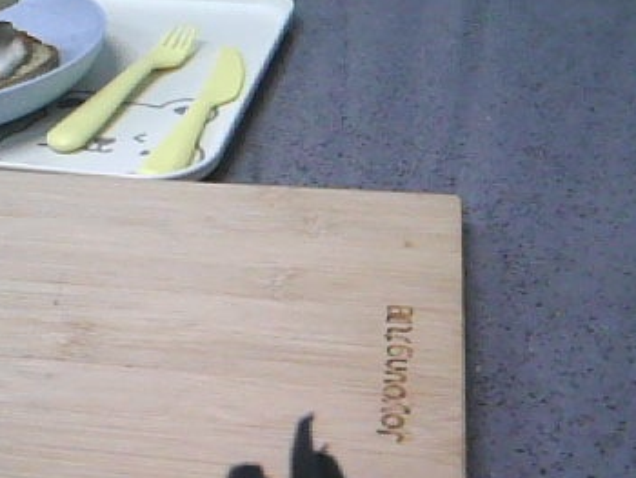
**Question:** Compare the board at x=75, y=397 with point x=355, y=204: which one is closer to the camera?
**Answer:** the board at x=75, y=397

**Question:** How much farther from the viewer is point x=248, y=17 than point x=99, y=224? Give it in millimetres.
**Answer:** 241 mm

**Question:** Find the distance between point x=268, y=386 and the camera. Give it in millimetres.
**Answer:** 308 mm

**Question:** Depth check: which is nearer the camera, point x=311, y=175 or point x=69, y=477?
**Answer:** point x=69, y=477

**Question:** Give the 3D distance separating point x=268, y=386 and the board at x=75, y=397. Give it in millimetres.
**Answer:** 67 mm

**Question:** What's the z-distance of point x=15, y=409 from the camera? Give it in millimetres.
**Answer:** 298 mm

